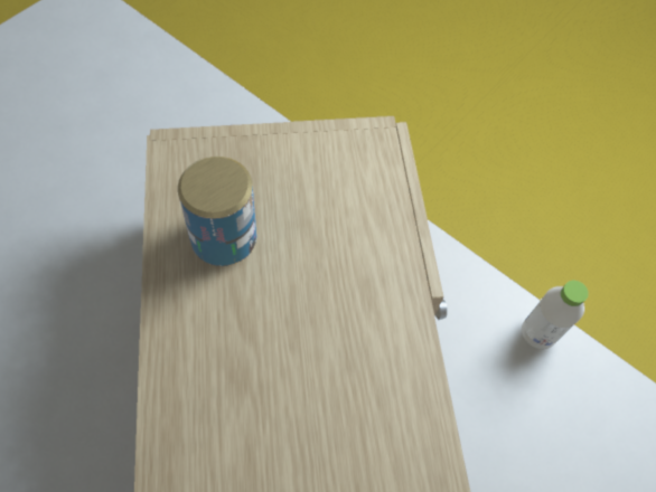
What distance separates the can @ [218, 209] from the camera? Roughly is fine.
Roughly 63 centimeters
how far is it the can @ [218, 209] to the bottle @ [554, 314]
Roughly is fine.
Roughly 46 centimeters
How far back is pixel [553, 340] relative to pixel [179, 221], as seen by the camera? Roughly is fine.
Roughly 14 centimeters
